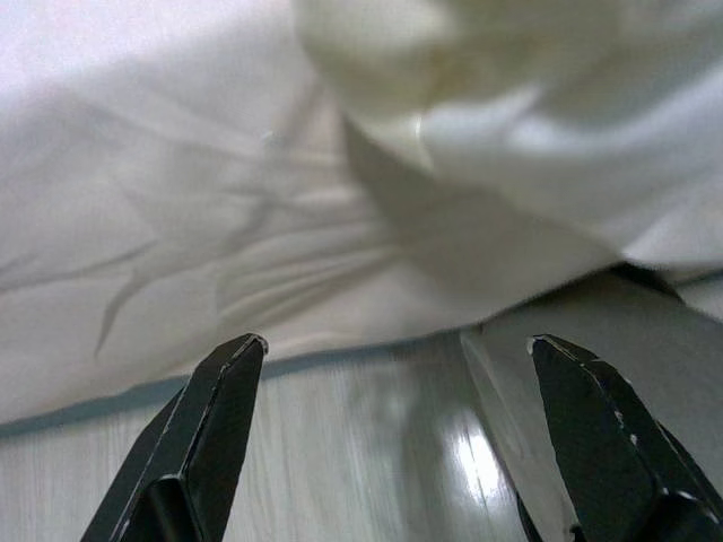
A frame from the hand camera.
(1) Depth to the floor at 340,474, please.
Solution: It's 47.2 centimetres away.
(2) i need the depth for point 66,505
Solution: 52.1 centimetres, roughly.
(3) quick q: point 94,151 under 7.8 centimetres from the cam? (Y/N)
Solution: N.
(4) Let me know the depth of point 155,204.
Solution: Depth: 16.5 centimetres.
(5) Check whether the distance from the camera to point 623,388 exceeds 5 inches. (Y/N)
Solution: N.
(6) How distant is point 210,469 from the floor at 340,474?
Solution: It comes to 43.3 centimetres.
